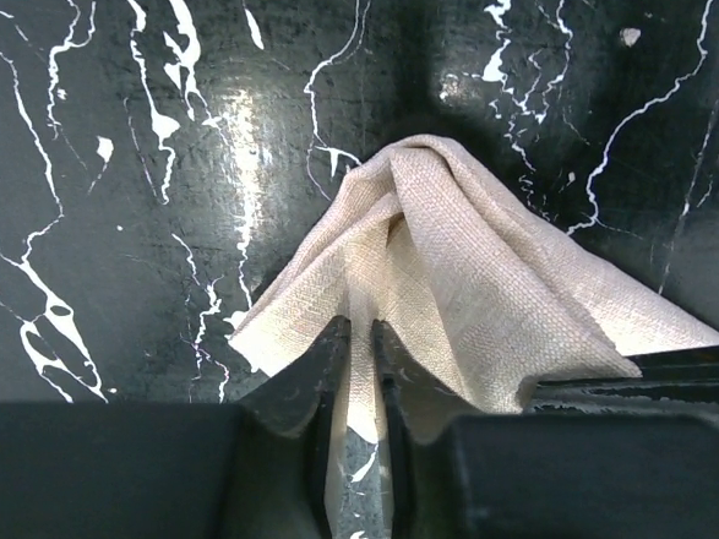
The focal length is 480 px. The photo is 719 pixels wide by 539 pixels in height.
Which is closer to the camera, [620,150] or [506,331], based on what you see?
[506,331]

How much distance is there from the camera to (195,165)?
0.149 meters

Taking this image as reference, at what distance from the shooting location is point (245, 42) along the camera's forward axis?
133 mm

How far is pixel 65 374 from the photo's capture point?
0.186m

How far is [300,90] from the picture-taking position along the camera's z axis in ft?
0.451

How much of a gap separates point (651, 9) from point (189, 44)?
125mm

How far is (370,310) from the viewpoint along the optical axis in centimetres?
14.9

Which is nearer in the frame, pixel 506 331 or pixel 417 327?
pixel 506 331

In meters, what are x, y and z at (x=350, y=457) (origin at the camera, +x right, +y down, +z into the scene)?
(-0.004, 0.078, 0.198)

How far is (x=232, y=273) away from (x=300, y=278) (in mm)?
35

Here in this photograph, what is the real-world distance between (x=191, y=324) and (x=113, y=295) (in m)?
0.029

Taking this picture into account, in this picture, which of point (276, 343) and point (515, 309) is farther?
point (276, 343)

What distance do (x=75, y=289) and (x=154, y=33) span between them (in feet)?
0.304

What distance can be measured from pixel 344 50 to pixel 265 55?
2.2 centimetres

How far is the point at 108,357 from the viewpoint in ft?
0.596

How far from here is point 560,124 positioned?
0.137m

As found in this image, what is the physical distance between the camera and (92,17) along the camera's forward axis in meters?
0.132

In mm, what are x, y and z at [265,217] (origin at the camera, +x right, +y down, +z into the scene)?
(-30, -17, 154)

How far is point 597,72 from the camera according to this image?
0.131m

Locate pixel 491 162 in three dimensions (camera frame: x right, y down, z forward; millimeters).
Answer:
(40, -32, 143)

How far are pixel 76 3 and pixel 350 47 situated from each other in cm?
7.6
